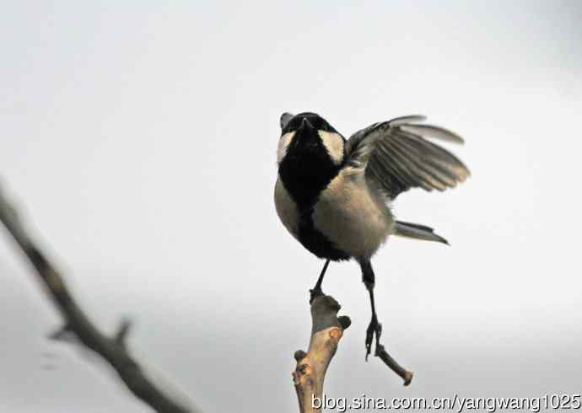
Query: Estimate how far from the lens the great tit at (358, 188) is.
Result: 50.1 centimeters
